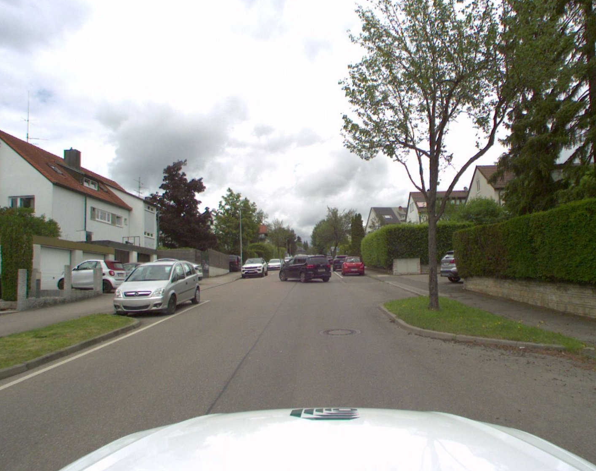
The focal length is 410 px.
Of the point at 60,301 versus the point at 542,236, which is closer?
the point at 542,236

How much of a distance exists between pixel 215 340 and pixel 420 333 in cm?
395

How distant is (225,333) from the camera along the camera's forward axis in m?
8.68

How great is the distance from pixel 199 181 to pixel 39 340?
4447 cm

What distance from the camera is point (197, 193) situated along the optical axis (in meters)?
52.9

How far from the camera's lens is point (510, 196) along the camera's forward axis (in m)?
15.0

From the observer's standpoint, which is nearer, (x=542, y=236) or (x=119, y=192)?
(x=542, y=236)

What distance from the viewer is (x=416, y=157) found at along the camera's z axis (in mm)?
10235

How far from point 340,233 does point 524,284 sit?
54608 millimetres

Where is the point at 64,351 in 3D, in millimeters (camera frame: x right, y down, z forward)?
(-4094, 2035, 7361)

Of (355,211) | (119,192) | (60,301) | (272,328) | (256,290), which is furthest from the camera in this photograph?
(355,211)

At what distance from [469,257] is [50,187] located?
1108 inches

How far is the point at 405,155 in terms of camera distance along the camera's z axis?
1131cm

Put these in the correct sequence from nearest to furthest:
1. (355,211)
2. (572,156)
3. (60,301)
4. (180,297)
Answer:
(572,156) → (180,297) → (60,301) → (355,211)

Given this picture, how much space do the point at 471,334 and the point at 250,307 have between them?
302 inches

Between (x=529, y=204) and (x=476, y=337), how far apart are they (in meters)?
8.83

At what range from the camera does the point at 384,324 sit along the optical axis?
28.7 ft

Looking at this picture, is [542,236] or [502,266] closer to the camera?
[542,236]

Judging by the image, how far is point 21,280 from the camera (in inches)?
524

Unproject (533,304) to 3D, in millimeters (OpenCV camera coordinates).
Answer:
(6265, 1812, 10499)

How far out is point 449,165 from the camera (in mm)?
10768

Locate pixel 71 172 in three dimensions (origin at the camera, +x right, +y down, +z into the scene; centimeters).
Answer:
(-1828, -496, 3446)

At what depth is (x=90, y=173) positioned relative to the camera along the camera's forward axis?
42.0 meters
